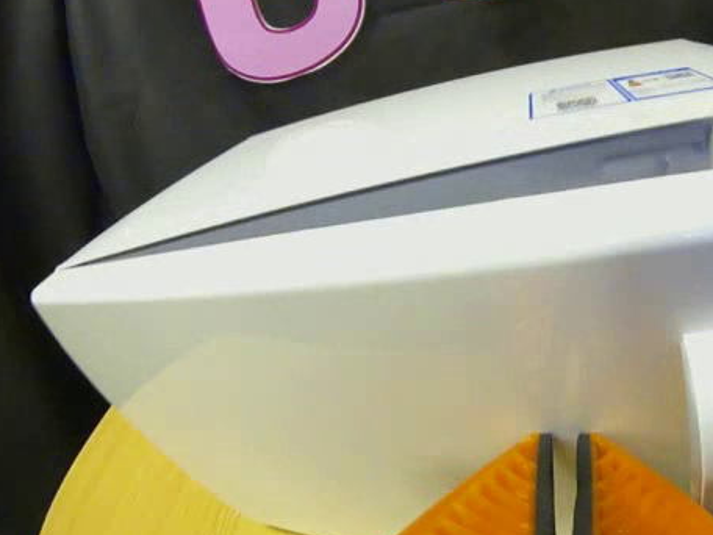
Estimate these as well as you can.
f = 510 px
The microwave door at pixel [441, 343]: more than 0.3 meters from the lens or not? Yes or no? no
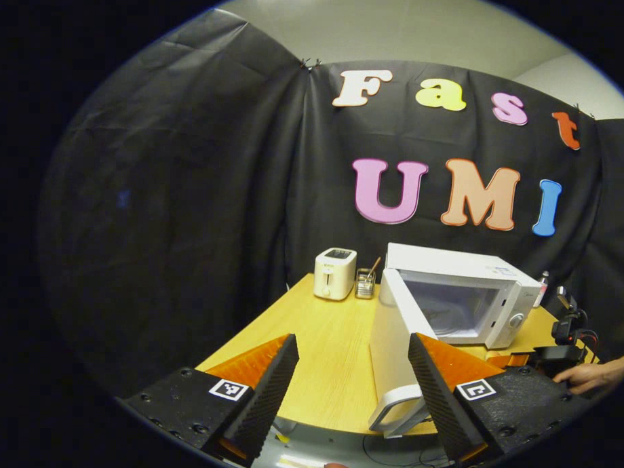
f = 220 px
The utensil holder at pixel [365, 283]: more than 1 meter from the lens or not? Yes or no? no
